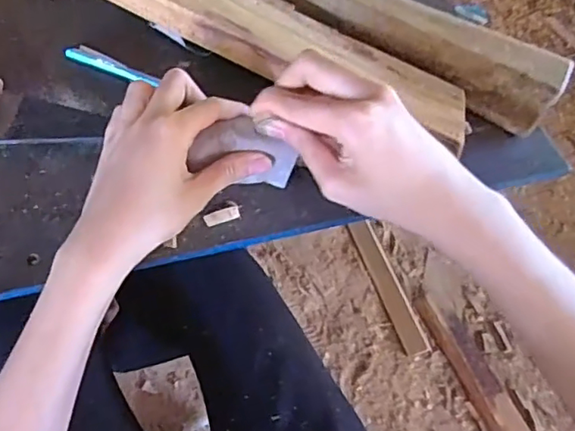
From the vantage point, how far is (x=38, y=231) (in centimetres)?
34.3

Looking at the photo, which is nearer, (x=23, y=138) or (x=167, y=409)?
(x=23, y=138)

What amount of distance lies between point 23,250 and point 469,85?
0.330 meters

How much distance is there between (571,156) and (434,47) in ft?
4.140

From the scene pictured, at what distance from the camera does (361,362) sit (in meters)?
1.151

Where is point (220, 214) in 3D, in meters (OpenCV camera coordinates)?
(-0.045, -0.001, 0.372)

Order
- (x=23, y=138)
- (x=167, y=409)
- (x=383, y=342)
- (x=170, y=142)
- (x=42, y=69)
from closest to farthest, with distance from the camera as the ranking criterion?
(x=170, y=142) → (x=23, y=138) → (x=42, y=69) → (x=167, y=409) → (x=383, y=342)

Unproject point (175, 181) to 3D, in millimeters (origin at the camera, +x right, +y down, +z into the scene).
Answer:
(-67, -20, 333)

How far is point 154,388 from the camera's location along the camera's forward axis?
3.377 feet

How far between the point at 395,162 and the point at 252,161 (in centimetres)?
9.7

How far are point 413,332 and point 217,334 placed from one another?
0.703m

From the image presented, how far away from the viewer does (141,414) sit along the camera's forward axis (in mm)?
1003

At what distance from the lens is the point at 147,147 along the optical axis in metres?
0.327

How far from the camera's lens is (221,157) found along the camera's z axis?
0.371 m

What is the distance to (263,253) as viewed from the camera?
47.92 inches

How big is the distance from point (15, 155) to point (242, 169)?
155 mm

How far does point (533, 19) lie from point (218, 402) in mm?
1628

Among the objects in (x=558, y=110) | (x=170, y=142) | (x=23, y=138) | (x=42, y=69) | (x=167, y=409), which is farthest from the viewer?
(x=558, y=110)

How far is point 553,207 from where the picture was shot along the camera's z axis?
1469 mm

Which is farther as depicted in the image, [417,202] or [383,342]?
[383,342]

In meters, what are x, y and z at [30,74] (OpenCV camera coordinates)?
(-0.195, -0.107, 0.406)

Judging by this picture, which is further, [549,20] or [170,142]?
[549,20]

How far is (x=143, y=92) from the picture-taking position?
14.33 inches
